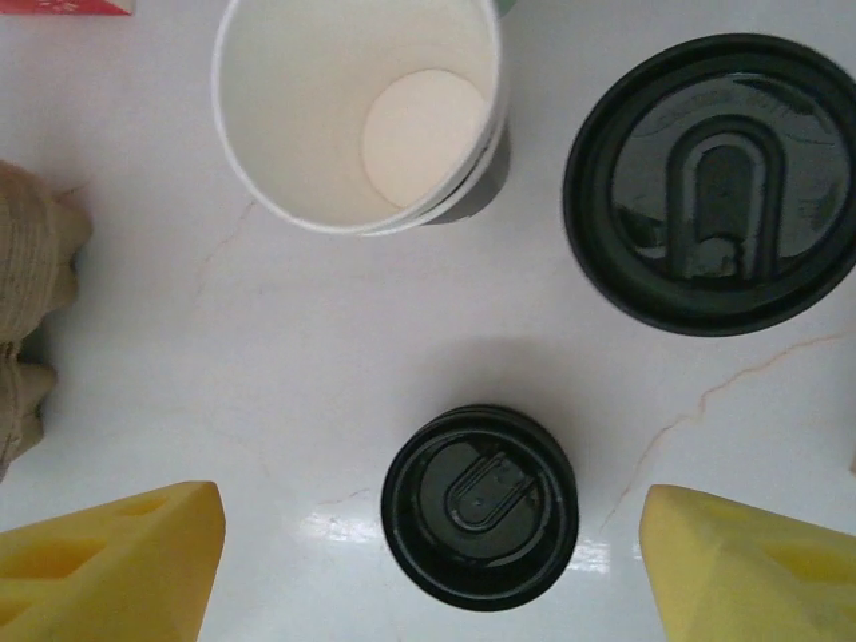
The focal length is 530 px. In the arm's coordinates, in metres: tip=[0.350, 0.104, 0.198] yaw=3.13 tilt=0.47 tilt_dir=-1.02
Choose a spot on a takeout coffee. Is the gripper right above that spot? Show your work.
Takeout coffee: pixel (729, 181)
Spot straight below the gripper: (524, 361)
Error right in the image ≈ 0.064 m
Error up in the image ≈ 0.069 m
Image right, in the arm's axes = (cos(yaw), sin(yaw)) = (cos(3.13), sin(3.13)) = (-1.000, 0.012)
Image up, in the arm's axes = (-sin(yaw), cos(yaw)) = (-0.012, -1.000)
Move = error right × image right + error up × image up = 0.064 × (-1.000, 0.012) + 0.069 × (-0.012, -1.000) = (-0.065, -0.068) m
Goal = tip + move = (0.350, 0.104) + (-0.065, -0.068) = (0.285, 0.036) m
Length of the move = √((-0.065)² + (-0.068)²) = 0.094 m
Lined up (within 0.02 m)? 0.094 ≥ 0.02, so no
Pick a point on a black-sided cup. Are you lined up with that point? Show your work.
Black-sided cup: pixel (363, 113)
Spot straight below the gripper: (524, 361)
Error right in the image ≈ -0.066 m
Error up in the image ≈ 0.113 m
Image right, in the arm's axes = (cos(yaw), sin(yaw)) = (cos(3.13), sin(3.13)) = (-1.000, 0.012)
Image up, in the arm's axes = (-sin(yaw), cos(yaw)) = (-0.012, -1.000)
Move = error right × image right + error up × image up = -0.066 × (-1.000, 0.012) + 0.113 × (-0.012, -1.000) = (0.065, -0.114) m
Goal = tip + move = (0.350, 0.104) + (0.065, -0.114) = (0.415, -0.010) m
Length of the move = √(0.065² + (-0.114)²) = 0.131 m
Lined up (within 0.02 m)? 0.131 ≥ 0.02, so no
